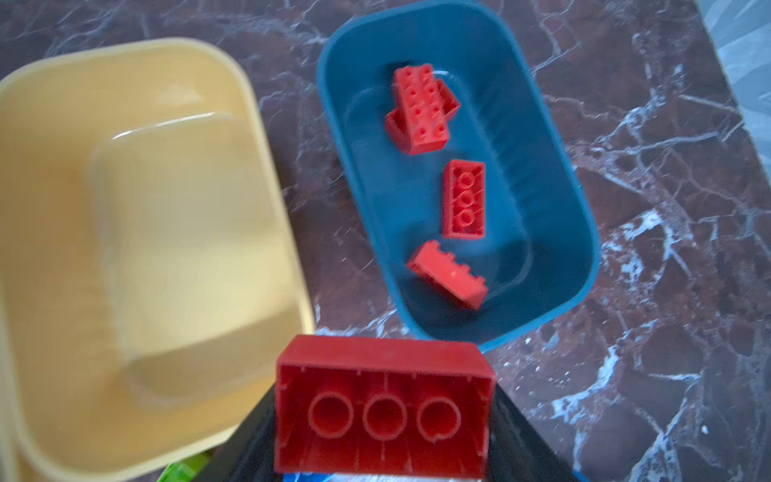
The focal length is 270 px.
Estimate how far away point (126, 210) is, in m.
0.223
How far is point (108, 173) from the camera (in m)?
0.225
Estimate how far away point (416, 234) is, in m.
0.252
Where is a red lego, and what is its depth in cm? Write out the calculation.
Location: (384, 405)
Opposite edges: (275, 403), (490, 409)
Apparent size = sqrt((490 - 275)^2 + (409 - 403)^2) = 215 px
Real size: about 6.2 cm
Distance from the camera = focal length * real size / apparent size = 270 * 6.2 / 215 = 7.8 cm
